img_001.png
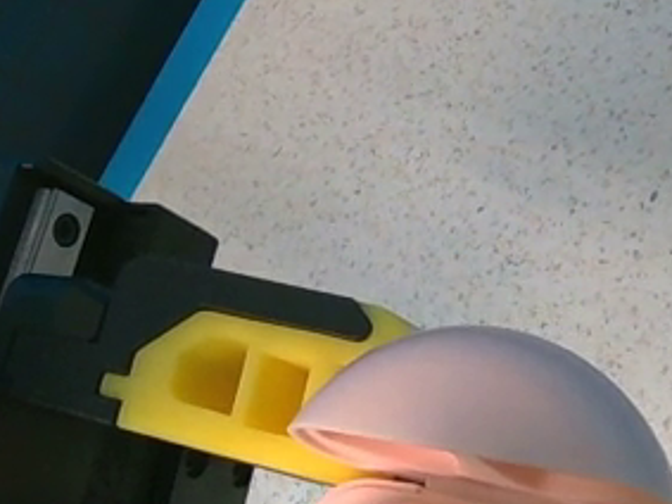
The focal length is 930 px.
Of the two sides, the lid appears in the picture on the right.
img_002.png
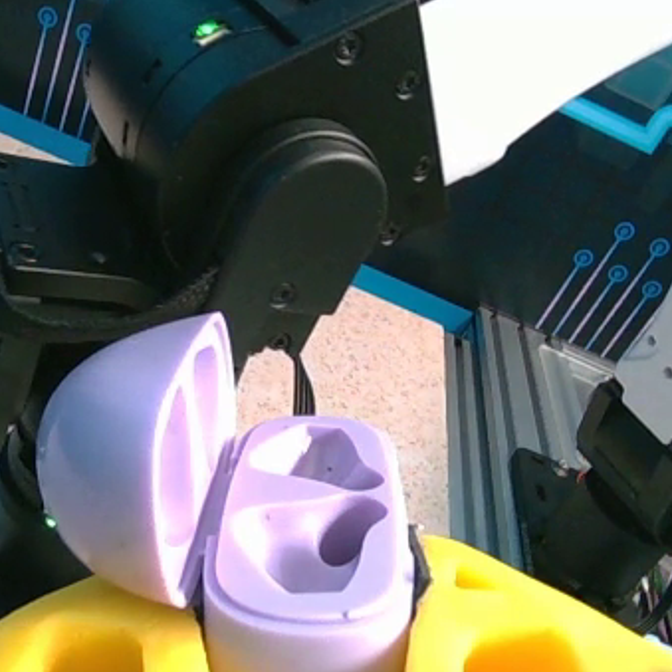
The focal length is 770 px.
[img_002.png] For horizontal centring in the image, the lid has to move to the right.
